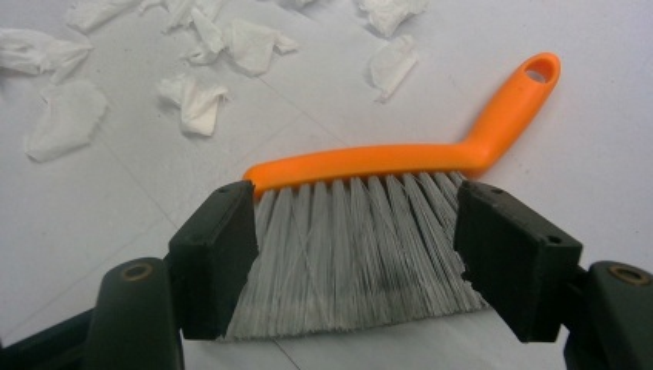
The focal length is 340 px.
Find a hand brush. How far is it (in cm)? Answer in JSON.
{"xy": [356, 267], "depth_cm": 12.7}
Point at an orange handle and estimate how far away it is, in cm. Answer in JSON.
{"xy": [468, 156], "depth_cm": 16.4}
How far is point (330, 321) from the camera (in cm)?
12.4
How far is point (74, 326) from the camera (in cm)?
5.9
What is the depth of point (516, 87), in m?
0.19
